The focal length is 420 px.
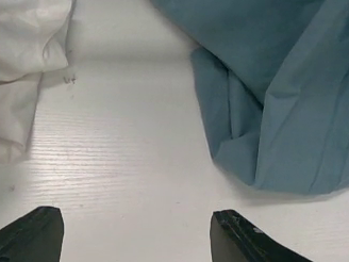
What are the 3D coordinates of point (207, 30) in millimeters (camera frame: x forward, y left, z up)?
(497, -37, 115)

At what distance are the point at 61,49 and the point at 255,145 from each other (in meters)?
0.232

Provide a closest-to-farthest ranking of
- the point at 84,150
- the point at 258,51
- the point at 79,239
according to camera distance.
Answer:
the point at 79,239 → the point at 84,150 → the point at 258,51

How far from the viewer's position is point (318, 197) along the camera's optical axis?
1.575 ft

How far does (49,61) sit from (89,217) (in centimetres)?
16.9

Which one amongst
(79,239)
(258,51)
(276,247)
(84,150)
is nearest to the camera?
(276,247)

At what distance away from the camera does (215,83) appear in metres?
0.474

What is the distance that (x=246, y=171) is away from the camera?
42.6 centimetres

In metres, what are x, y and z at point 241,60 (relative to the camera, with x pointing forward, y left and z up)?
(0.487, -0.075, 0.079)

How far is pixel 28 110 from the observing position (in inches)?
17.28

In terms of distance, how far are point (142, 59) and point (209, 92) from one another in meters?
0.092

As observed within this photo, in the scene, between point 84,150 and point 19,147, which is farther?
point 84,150

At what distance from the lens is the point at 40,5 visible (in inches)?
17.95

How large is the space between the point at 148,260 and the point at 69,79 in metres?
0.220

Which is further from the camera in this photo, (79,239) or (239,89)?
(239,89)

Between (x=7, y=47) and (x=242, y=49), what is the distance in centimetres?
25.6

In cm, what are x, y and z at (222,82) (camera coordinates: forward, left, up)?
(47.7, -5.2, 5.3)

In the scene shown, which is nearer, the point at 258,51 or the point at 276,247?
the point at 276,247

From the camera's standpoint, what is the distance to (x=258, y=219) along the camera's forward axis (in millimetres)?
459

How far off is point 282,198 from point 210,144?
104 millimetres

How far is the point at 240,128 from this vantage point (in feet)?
1.513

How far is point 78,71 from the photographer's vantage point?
1.575ft

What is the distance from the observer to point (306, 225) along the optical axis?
18.37 inches
